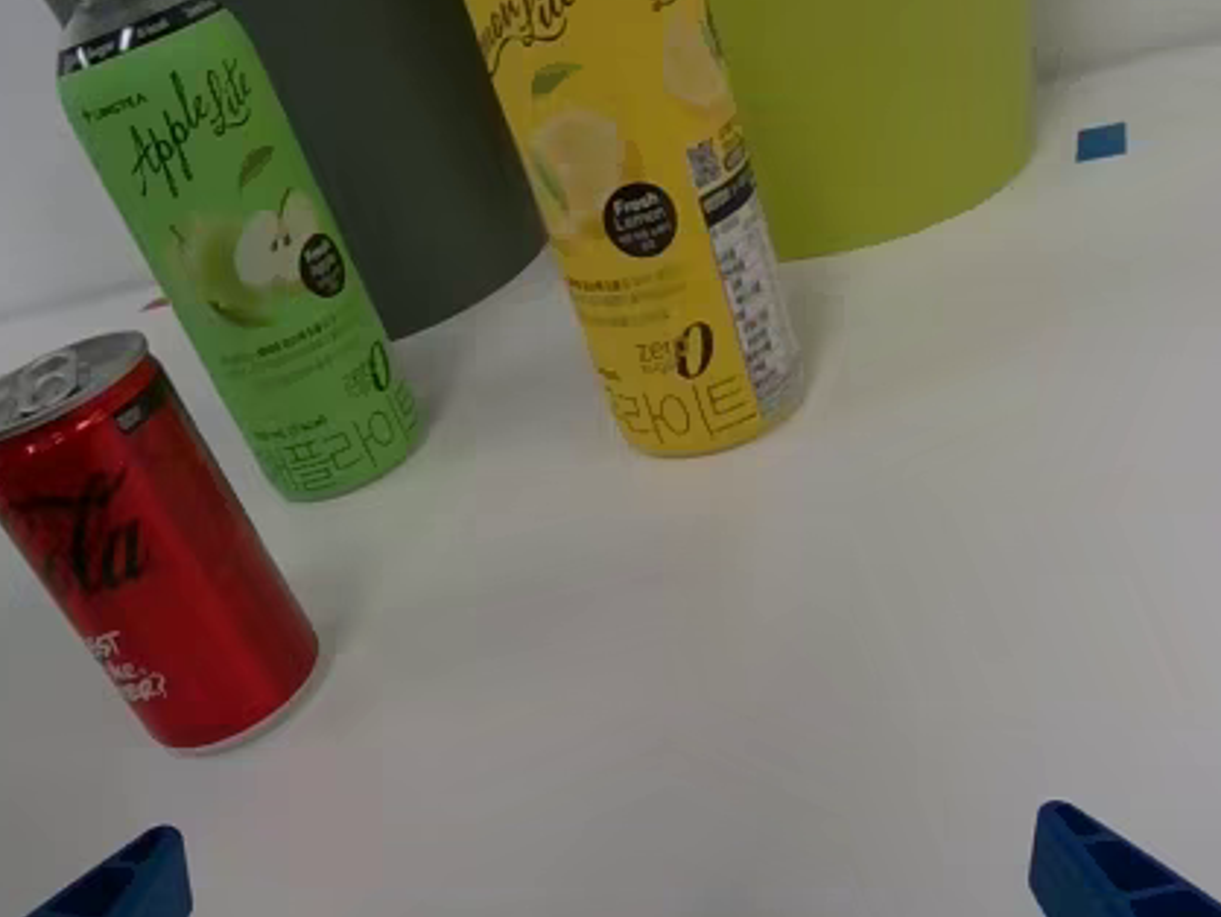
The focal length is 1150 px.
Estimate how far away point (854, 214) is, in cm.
45.2
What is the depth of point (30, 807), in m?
0.318
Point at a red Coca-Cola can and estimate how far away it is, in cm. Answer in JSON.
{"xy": [135, 544], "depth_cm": 27.7}
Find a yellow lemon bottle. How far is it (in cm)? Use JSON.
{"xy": [632, 138], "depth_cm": 30.6}
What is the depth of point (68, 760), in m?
0.331
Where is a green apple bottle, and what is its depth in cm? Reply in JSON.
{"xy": [240, 238], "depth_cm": 37.0}
